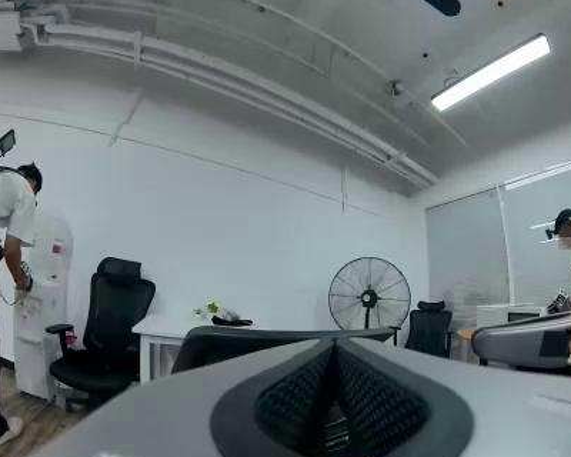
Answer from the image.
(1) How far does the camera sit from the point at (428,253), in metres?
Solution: 2.74 m
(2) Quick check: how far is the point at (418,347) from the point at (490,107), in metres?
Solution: 3.70 m
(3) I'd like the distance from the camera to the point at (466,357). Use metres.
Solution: 1.79 m
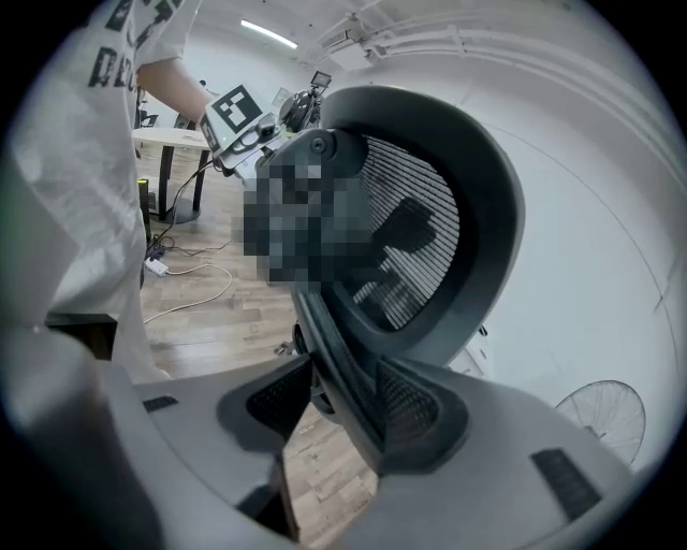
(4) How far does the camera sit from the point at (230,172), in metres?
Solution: 0.20 m
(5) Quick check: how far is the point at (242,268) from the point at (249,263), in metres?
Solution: 0.09 m
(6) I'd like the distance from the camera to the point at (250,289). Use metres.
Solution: 1.13 m
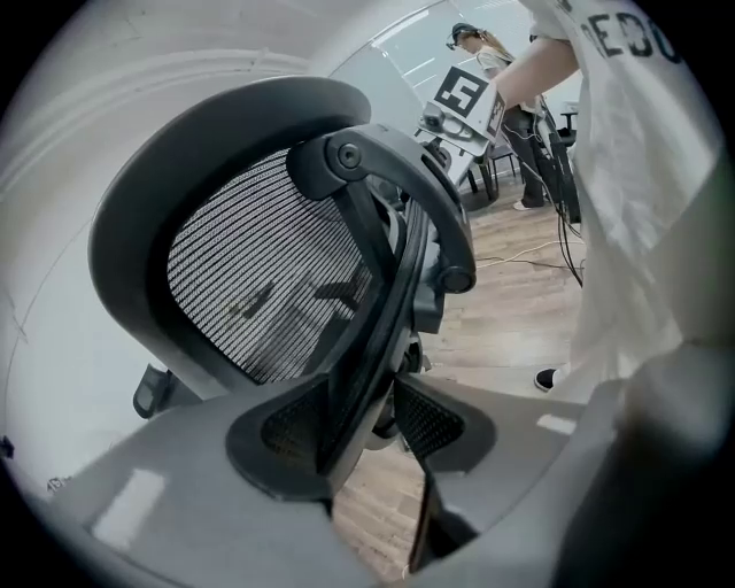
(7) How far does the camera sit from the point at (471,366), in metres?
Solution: 0.81 m
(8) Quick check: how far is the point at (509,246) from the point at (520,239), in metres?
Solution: 0.12 m
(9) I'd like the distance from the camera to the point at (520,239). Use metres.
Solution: 1.07 m
